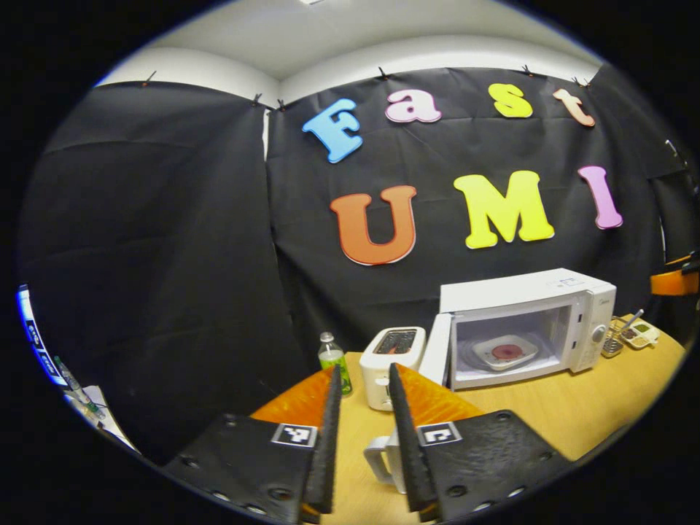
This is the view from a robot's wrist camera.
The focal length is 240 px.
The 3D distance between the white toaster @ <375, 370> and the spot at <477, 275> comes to 50.6 cm.
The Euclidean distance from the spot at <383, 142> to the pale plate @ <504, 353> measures 86.5 cm.
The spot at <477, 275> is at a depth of 68.0 cm.
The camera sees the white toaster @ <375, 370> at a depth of 38.3 cm.
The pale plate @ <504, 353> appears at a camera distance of 42.9 cm.
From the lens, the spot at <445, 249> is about 70.9 cm away.
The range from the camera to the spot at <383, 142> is 75.8 cm.
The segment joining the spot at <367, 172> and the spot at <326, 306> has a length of 56.9 cm.
